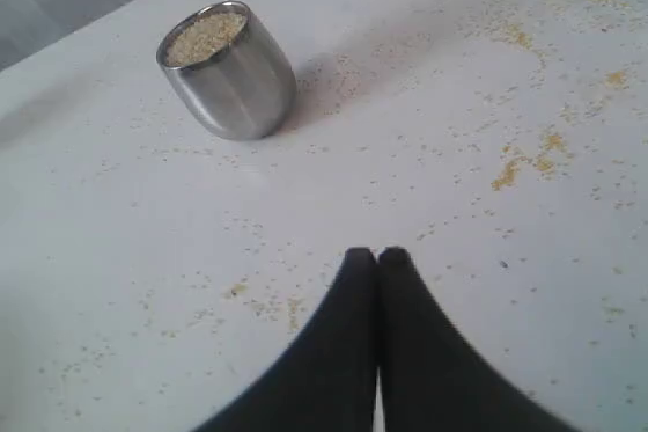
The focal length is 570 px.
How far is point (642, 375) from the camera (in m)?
0.212
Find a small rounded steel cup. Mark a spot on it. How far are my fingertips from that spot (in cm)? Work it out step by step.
Where the fingertips would meet: pixel (377, 290), depth ≈ 12.0 cm
Small rounded steel cup: pixel (226, 77), depth ≈ 34.4 cm
Forward = object depth - fingertip depth = 34.4 - 12.0 = 22.4 cm
Right of the fingertips ≈ -8.8 cm
Down from the fingertips ≈ -6.9 cm
Straight-line distance = √(forward² + right² + down²) = √(22.4² + (-8.8)² + (-6.9)²) = 25.0 cm
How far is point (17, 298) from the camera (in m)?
0.377
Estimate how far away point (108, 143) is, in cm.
46.6
